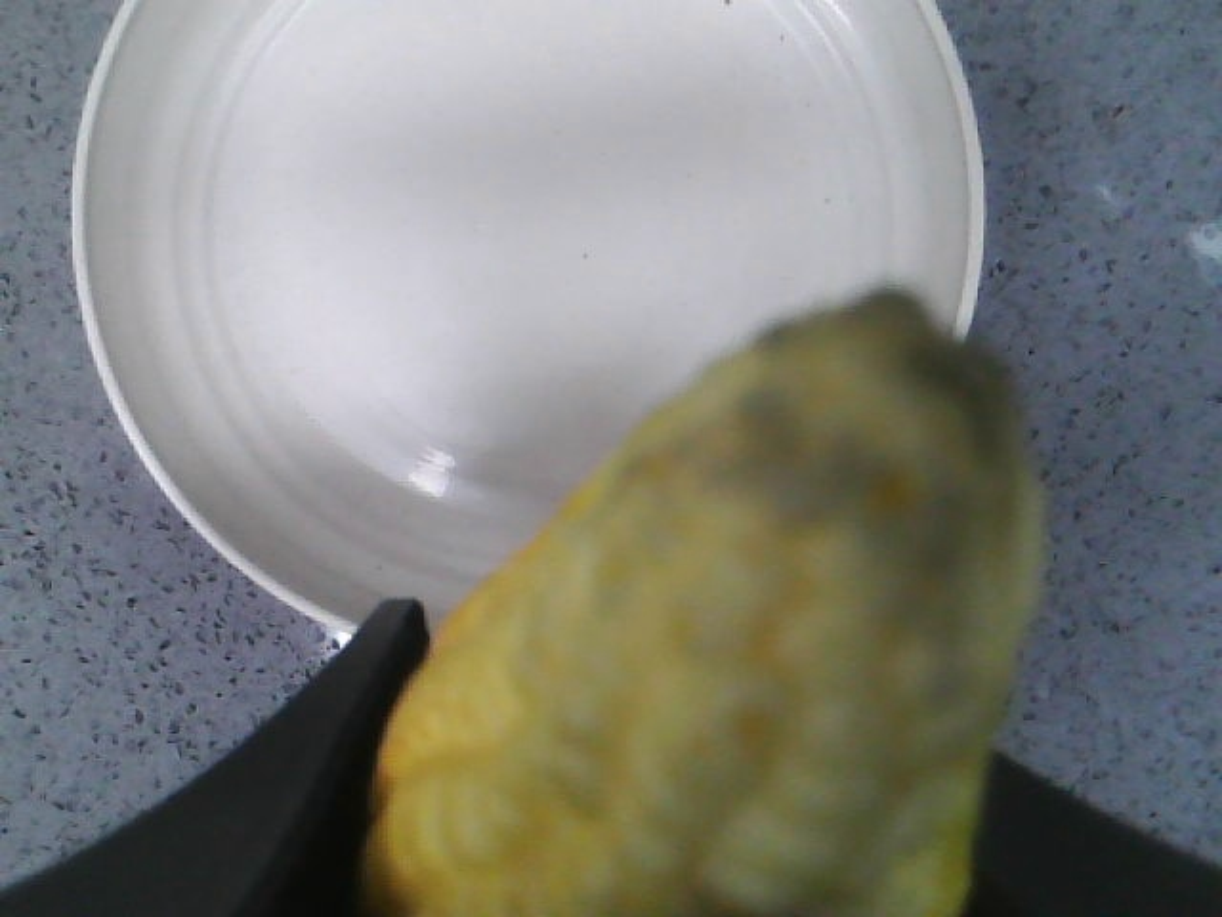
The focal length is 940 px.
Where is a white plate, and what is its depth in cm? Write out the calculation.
Position in the image: (405, 247)
Opposite edges: (84, 313), (969, 313)
Size in pixels = 969 − 84 = 885 px
True size ≈ 18.8 cm
Depth = focal length × true size ÷ size in pixels = 940 × 18.8 ÷ 885 = 20.0 cm
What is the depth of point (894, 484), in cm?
6.0
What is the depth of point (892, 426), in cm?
6.1
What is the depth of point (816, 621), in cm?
6.0
